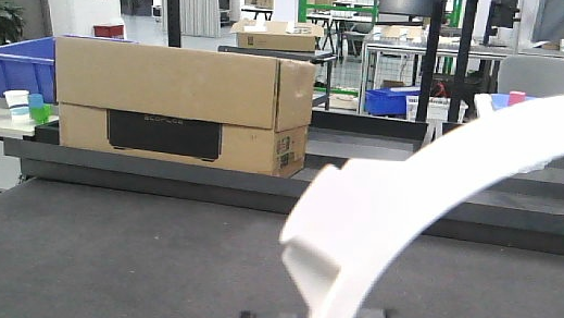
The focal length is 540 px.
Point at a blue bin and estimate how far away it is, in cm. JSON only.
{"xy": [22, 64], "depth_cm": 167.1}
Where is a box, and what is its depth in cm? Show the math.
Position in the image: (189, 107)
Opposite edges: (59, 93), (309, 120)
Size in the image = sqrt((309 - 59)**2 + (120 - 93)**2) = 251 px
True size ~ 50.1 cm
Depth = focal length * true size / size in the image = 540 * 50.1 / 251 = 107.8 cm
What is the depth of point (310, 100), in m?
1.128
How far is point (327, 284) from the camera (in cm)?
9.5
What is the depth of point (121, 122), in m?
1.062
